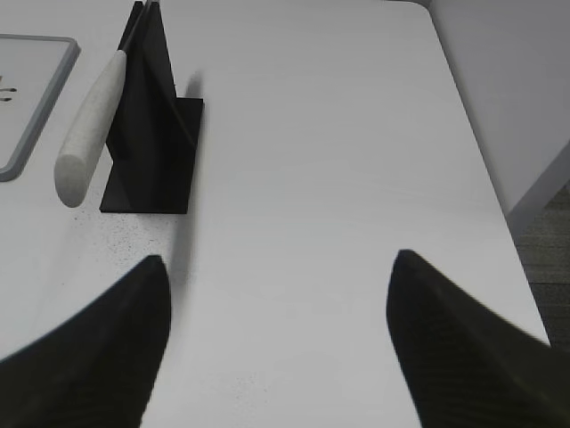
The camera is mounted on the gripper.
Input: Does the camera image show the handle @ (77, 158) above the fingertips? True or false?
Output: True.
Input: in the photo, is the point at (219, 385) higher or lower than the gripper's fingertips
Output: In the photo, the point at (219, 385) appears lower than the gripper's fingertips.
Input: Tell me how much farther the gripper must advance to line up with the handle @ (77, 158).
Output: About 140 millimetres along the axis.
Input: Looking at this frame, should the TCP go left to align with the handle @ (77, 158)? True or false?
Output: true
